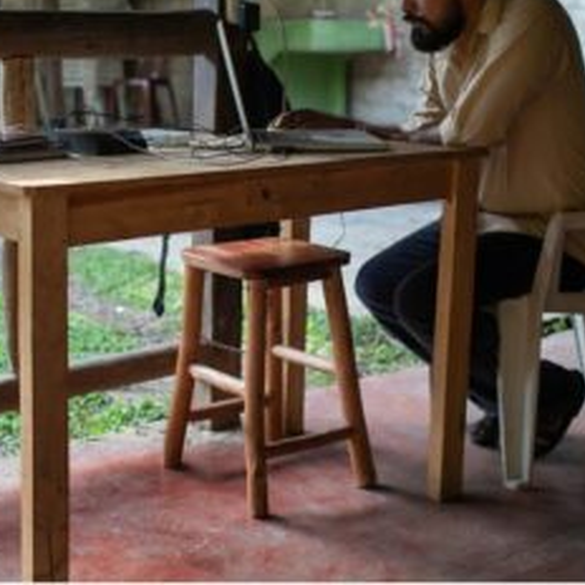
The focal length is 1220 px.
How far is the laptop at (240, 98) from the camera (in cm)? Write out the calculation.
Endpoints: (218, 17), (359, 127)
Actual span ≈ 37.3 cm
Span in the image = √((359 - 218)² + (127 - 17)²) = 179 px
Distance from the camera = focal length · actual span / span in the image = 1220 · 37.3 / 179 = 254.2 cm
